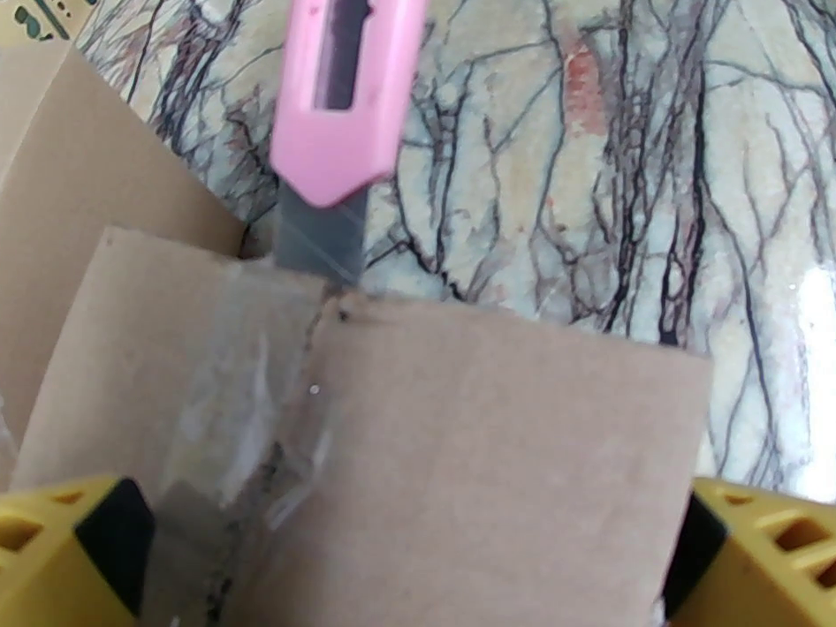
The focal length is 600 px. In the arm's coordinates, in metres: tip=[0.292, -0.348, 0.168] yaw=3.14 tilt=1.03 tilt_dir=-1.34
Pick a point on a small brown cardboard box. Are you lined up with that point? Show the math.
Small brown cardboard box: at (480, 537)
Where the gripper would land if it went straight down: (372, 501)
Error right in the picture: about 0.021 m
Error up in the picture: about -0.007 m
Picture right, in the arm's axes = (cos(yaw), sin(yaw)) = (cos(3.14), sin(3.14)) = (-1.000, 0.002)
Picture up, in the arm's axes = (-sin(yaw), cos(yaw)) = (-0.002, -1.000)
Move = error right * picture right + error up * picture up = 0.021 * (-1.000, 0.002) + (-0.007) * (-0.002, -1.000) = (-0.021, 0.007) m
Target = tip + move = (0.292, -0.348) + (-0.021, 0.007) = (0.271, -0.341) m
Distance to move = sqrt((-0.021)^2 + 0.007^2) = 0.022 m
Lined up (within 0.02 m)? 0.022 >= 0.02, so no
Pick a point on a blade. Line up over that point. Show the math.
Blade: at (323, 242)
Where the gripper would land if it went straight down: (372, 501)
Error right in the picture: about -0.004 m
Error up in the picture: about 0.044 m
Picture right, in the arm's axes = (cos(yaw), sin(yaw)) = (cos(3.14), sin(3.14)) = (-1.000, 0.002)
Picture up, in the arm's axes = (-sin(yaw), cos(yaw)) = (-0.002, -1.000)
Move = error right * picture right + error up * picture up = -0.004 * (-1.000, 0.002) + 0.044 * (-0.002, -1.000) = (0.004, -0.044) m
Target = tip + move = (0.292, -0.348) + (0.004, -0.044) = (0.296, -0.392) m
Distance to move = sqrt(0.004^2 + (-0.044)^2) = 0.044 m
Already lined up (within 0.02 m)? 0.044 >= 0.02, so no
